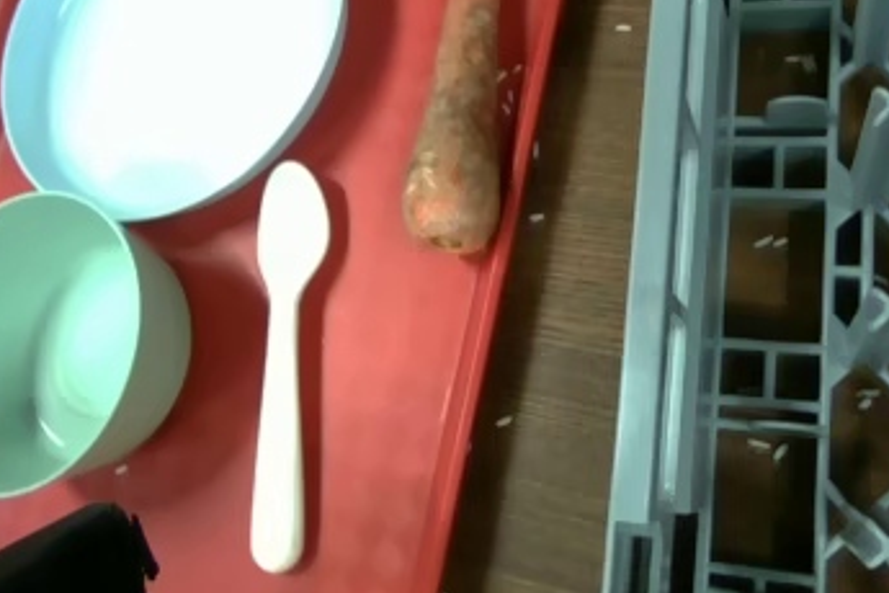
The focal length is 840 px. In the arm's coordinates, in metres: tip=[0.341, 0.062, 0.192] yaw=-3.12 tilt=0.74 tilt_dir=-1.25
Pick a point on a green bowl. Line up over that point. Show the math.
Green bowl: at (52, 320)
Spot straight below the gripper: (649, 509)
Offset right in the picture ≈ -0.279 m
Offset up in the picture ≈ 0.069 m
Picture right, in the arm's axes = (cos(yaw), sin(yaw)) = (cos(-3.12), sin(-3.12)) = (-1.000, -0.022)
Picture up, in the arm's axes = (-sin(yaw), cos(yaw)) = (0.022, -1.000)
Move = offset right × picture right + offset up × picture up = -0.279 × (-1.000, -0.022) + 0.069 × (0.022, -1.000) = (0.281, -0.063) m
New position = tip + move = (0.341, 0.062) + (0.281, -0.063) = (0.622, -0.001) m
Length of the move = √(0.281² + (-0.063)²) = 0.288 m
Lined up already (within 0.02 m)? 0.288 ≥ 0.02, so no
